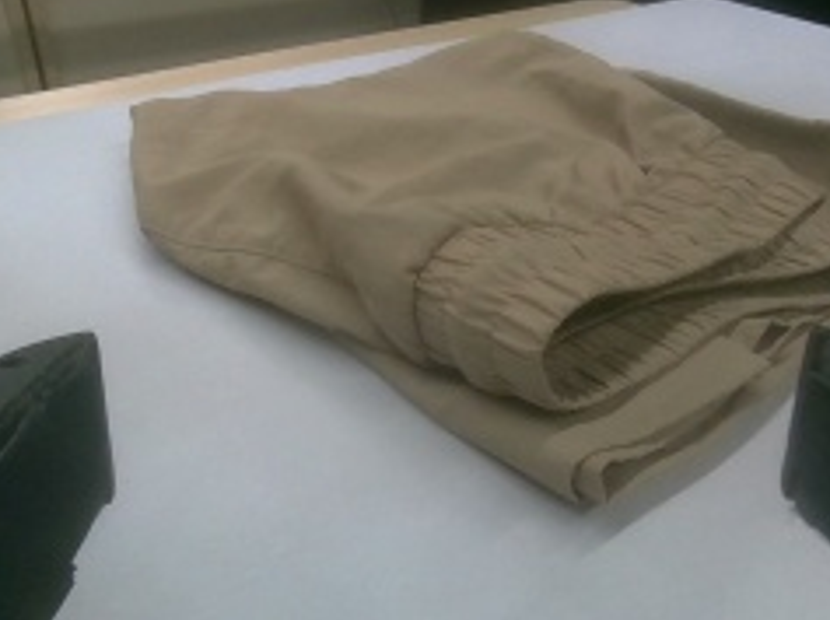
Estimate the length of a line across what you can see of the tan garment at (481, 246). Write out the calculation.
Real size ≈ 24.7 cm
Endpoints: (134, 152), (796, 333)
Apparent size = √((796 − 134)² + (333 − 152)²) = 686 px
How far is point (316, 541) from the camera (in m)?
0.179
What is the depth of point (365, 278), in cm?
22.0
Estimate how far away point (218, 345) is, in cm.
24.1
